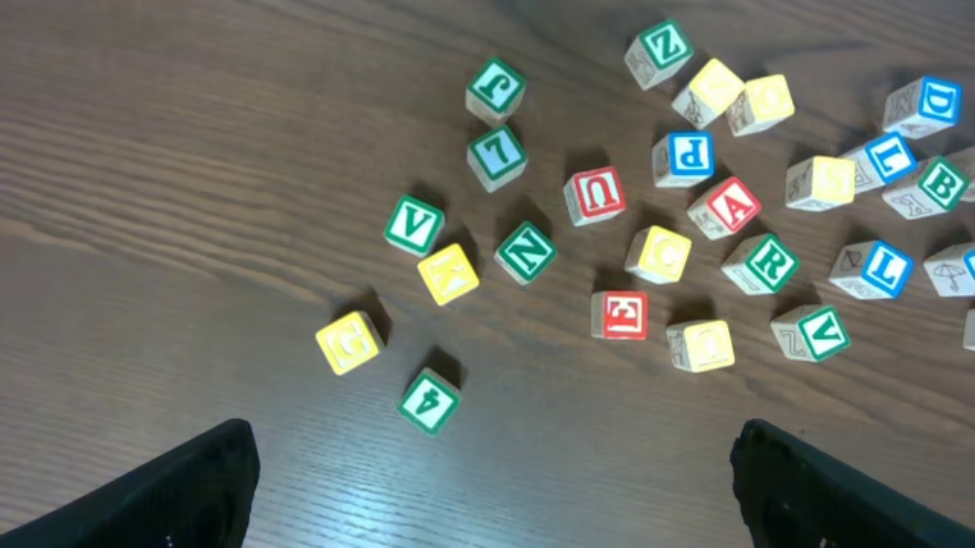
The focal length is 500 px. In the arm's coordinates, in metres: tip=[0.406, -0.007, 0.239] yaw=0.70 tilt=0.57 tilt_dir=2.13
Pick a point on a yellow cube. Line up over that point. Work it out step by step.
Yellow cube: pixel (349, 341)
Where the gripper would land: (457, 362)
Gap right in the picture ≈ -0.068 m
Gap up in the picture ≈ 0.014 m
Picture right, in the arm's axes = (cos(yaw), sin(yaw)) = (cos(0.70), sin(0.70)) = (0.765, 0.644)
Picture up, in the arm's axes = (-sin(yaw), cos(yaw)) = (-0.644, 0.765)
Move = gap right · picture right + gap up · picture up = -0.068 · (0.765, 0.644) + 0.014 · (-0.644, 0.765) = (-0.061, -0.033) m
New position = tip + move = (0.406, -0.007) + (-0.061, -0.033) = (0.345, -0.040) m
Length of the move = √((-0.061)² + (-0.033)²) = 0.069 m
Lined up already (within 0.02 m)? 0.069 ≥ 0.02, so no
